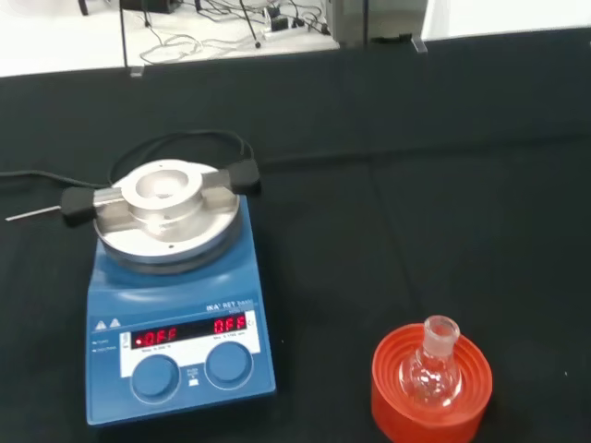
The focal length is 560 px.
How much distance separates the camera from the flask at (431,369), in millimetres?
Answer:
449 mm
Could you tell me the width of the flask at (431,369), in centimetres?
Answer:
4.5 cm
